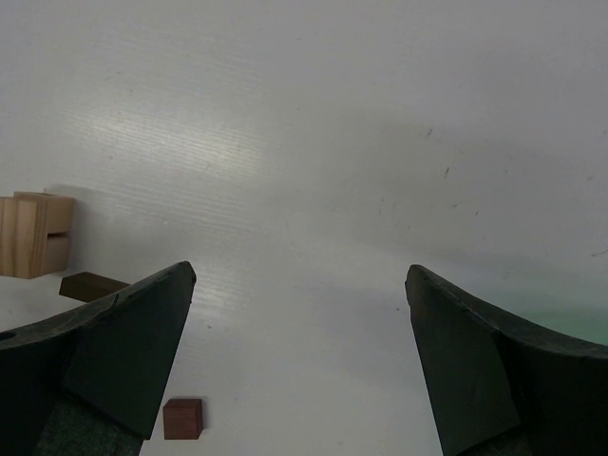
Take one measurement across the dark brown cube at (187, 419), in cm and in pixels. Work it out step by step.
Real size ≈ 3.3 cm
Edges: (163, 419), (202, 419)
Apparent size = 202 - 163 = 39 px
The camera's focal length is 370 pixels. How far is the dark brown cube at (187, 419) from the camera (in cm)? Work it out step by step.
Distance from the camera = focal length × real size / apparent size = 370 × 3.3 / 39 = 31.3 cm
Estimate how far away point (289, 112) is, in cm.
31.3
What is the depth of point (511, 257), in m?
0.317
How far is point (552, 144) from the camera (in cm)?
31.2
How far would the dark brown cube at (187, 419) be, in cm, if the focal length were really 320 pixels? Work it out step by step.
Distance from the camera = focal length × real size / apparent size = 320 × 3.3 / 39 = 27.1 cm
